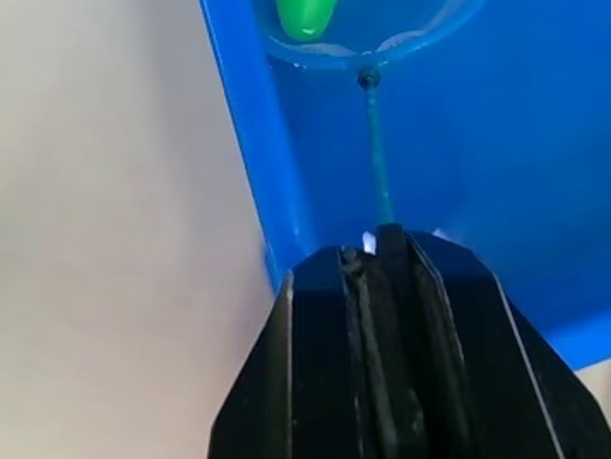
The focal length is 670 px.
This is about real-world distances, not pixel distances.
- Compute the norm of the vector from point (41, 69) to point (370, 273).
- 16.4 cm.
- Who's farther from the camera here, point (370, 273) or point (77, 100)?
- Point (77, 100).
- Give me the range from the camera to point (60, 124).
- 20.6 cm.
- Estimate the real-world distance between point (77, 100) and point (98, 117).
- 0.8 cm.
